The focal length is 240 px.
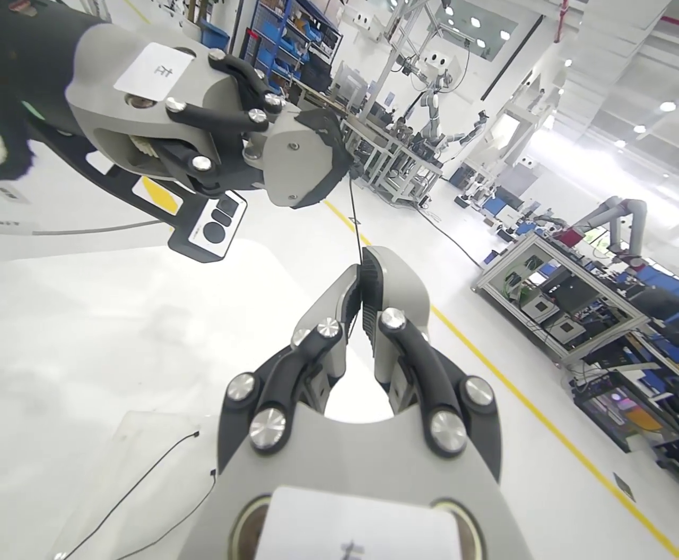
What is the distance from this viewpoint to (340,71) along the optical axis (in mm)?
3536

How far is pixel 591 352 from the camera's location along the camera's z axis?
8.007 ft

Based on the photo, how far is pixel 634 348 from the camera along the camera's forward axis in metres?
2.22

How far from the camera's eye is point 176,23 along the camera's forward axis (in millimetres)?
4194

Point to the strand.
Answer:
(354, 212)

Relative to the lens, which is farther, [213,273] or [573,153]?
[573,153]

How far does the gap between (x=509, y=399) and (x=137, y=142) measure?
224.0cm

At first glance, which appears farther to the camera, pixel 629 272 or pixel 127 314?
pixel 629 272

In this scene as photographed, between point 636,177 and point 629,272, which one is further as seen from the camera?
point 636,177

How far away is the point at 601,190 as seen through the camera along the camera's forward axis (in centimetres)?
479.3

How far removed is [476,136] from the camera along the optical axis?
4.03 m

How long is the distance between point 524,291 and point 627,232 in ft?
3.98

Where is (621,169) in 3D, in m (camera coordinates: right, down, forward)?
(5.200, -1.839, 4.693)

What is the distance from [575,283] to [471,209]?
4.24 m

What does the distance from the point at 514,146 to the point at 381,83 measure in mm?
3601

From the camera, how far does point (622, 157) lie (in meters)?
4.71

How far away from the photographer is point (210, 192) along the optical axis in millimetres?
124

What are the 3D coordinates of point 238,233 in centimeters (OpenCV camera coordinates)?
(-78.4, -18.6, 151.7)
